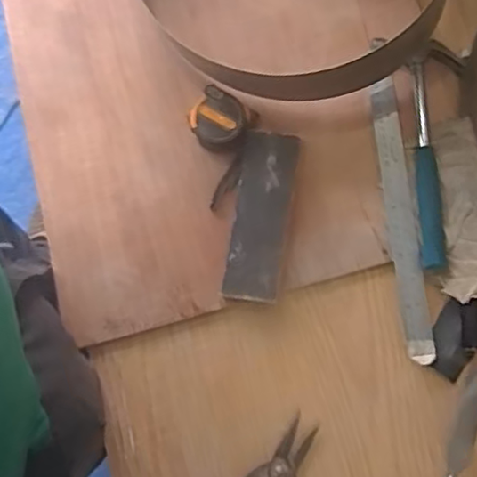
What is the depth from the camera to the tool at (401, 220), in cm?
67.0
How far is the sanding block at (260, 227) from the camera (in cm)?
66.2
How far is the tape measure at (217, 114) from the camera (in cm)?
67.4
